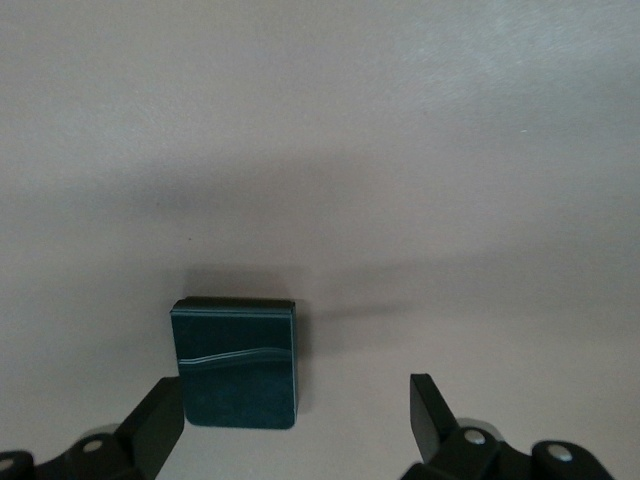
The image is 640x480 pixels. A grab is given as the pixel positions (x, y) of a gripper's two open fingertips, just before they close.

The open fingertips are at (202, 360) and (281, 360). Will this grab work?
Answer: No

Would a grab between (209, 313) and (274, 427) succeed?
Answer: No

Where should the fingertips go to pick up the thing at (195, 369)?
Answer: [[170, 357], [314, 363]]

